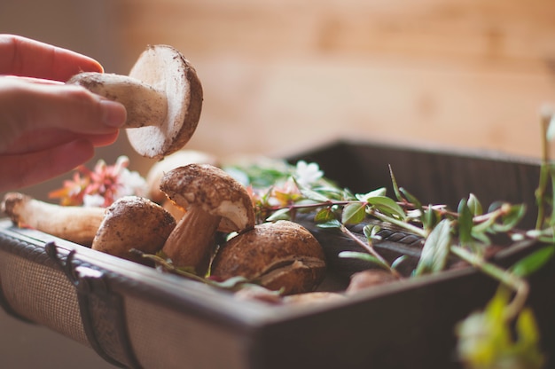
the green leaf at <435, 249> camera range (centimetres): 51.0
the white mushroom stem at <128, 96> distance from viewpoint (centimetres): 54.1
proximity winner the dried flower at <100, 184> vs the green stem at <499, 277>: green stem
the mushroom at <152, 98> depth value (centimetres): 54.8
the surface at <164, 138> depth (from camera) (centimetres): 55.2
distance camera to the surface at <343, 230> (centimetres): 56.7
